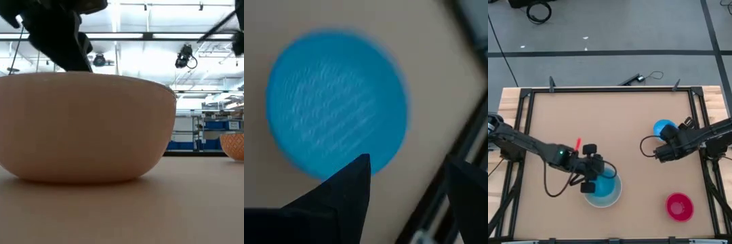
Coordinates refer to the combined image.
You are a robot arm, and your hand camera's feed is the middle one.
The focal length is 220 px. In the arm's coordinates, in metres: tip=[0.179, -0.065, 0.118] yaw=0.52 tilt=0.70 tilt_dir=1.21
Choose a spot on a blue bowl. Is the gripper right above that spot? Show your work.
Blue bowl: at (336, 101)
Where the gripper would land: (348, 151)
Gap right in the image ~ -0.010 m
Gap up in the image ~ 0.039 m
Image right, in the arm's axes = (cos(yaw), sin(yaw)) = (cos(0.52), sin(0.52)) = (0.868, 0.497)
Image up, in the arm's axes = (-sin(yaw), cos(yaw)) = (-0.497, 0.868)
Move = gap right * image right + gap up * image up = -0.010 * (0.868, 0.497) + 0.039 * (-0.497, 0.868) = (-0.028, 0.029) m
Goal = tip + move = (0.179, -0.065) + (-0.028, 0.029) = (0.151, -0.036) m
Length of the move = sqrt((-0.028)**2 + 0.029**2) = 0.040 m
Lined up (within 0.02 m)? 0.040 >= 0.02, so no
